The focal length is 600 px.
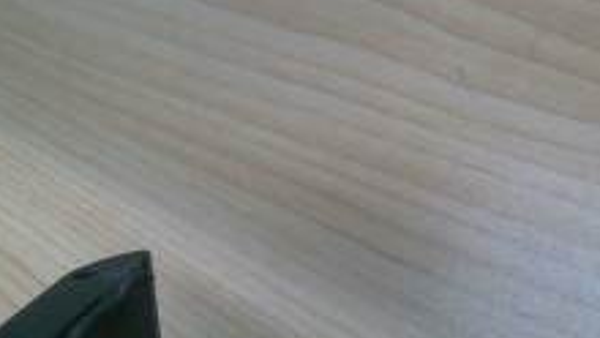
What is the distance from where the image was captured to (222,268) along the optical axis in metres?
0.114

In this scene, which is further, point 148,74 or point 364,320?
point 148,74

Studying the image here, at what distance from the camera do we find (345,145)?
12.6cm

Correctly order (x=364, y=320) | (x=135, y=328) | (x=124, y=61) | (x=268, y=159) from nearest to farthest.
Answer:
(x=135, y=328) < (x=364, y=320) < (x=268, y=159) < (x=124, y=61)

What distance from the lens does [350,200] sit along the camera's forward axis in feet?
0.388

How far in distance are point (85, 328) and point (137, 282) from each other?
0.012 metres

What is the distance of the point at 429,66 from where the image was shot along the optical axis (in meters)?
0.135

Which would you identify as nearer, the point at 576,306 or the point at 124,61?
the point at 576,306

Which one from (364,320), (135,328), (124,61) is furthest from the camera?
(124,61)

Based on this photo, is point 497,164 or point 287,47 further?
point 287,47

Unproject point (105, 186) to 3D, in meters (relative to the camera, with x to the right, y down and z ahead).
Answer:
(-0.040, 0.004, 0.129)

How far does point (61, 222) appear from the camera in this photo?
12.6 centimetres

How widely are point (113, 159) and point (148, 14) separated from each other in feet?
0.146

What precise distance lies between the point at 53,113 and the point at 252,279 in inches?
2.57

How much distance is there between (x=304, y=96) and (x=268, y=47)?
0.72 inches

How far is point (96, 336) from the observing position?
70 millimetres

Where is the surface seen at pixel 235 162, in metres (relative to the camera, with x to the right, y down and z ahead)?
(-0.013, -0.001, 0.128)

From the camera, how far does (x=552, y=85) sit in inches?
5.00

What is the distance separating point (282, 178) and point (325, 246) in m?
0.019

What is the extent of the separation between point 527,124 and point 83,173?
3.73 inches

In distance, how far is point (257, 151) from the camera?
0.129 m

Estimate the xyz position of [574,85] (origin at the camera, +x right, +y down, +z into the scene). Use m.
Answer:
(0.060, -0.018, 0.126)

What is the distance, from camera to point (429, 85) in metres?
0.132
